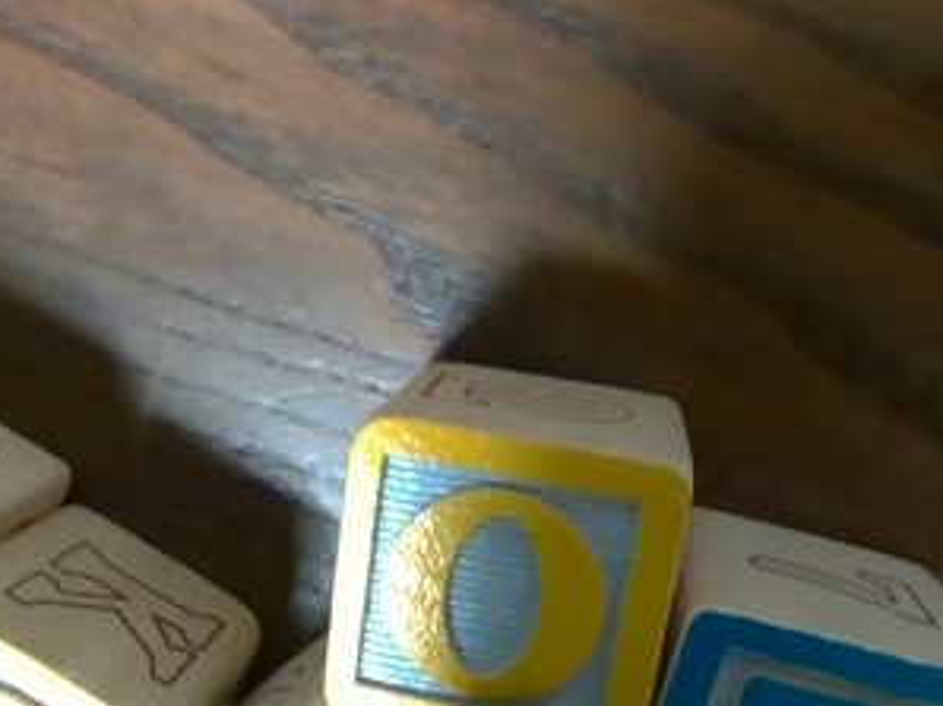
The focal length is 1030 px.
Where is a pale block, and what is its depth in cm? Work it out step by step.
Pixel: (523, 470)
Opposite edges: (344, 533), (668, 588)
Apparent size = sqrt((668 - 344)**2 + (588 - 533)**2) = 329 px
True size ~ 2.9 cm
Depth = focal length * true size / apparent size = 1030 * 2.9 / 329 = 9.1 cm
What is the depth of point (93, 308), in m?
0.122
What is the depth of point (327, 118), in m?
0.113
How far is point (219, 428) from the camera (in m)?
0.123
